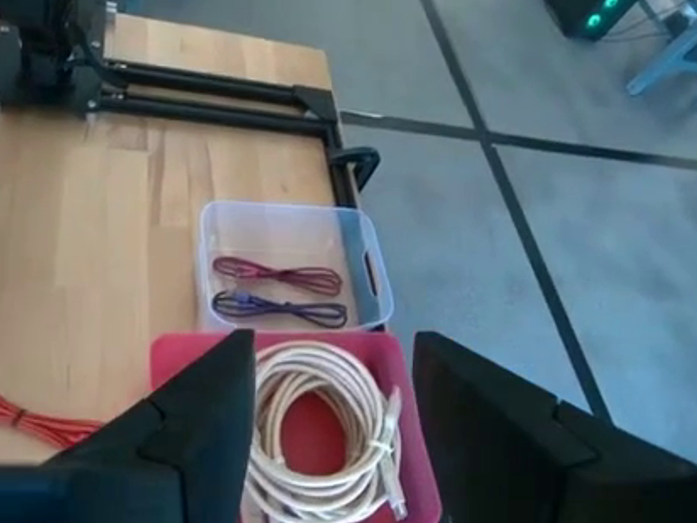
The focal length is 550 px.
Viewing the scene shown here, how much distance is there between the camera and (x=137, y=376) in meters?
0.512

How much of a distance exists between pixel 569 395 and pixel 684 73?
2655 millimetres

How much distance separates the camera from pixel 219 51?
0.784 m

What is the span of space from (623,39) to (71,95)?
3.710 metres

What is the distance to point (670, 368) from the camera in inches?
84.49

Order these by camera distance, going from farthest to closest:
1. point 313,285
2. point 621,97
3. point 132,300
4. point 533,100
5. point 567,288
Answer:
point 621,97, point 533,100, point 567,288, point 313,285, point 132,300

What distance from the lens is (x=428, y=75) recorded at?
2.562 m

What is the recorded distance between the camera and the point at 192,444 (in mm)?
61

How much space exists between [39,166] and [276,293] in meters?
0.302

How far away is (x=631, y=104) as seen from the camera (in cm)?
312.9

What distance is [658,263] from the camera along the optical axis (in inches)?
96.92

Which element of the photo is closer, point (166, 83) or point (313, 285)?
point (313, 285)

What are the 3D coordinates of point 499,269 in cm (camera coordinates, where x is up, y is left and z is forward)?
(-3.0, -54.0, 206.1)

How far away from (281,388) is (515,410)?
16.97 inches

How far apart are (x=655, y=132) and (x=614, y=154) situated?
1.461ft

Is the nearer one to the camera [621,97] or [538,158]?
[538,158]

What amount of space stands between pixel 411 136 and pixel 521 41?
4.075ft

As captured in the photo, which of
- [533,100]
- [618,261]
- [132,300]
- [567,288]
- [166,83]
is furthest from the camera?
[533,100]

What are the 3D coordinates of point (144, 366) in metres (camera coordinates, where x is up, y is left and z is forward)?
(-0.103, 0.200, 0.521)

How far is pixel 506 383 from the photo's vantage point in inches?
3.34

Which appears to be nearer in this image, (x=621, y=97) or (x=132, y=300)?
(x=132, y=300)

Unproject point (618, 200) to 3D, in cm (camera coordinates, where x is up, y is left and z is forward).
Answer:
(27.4, -120.0, 260.2)

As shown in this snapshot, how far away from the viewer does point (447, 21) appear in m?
2.891
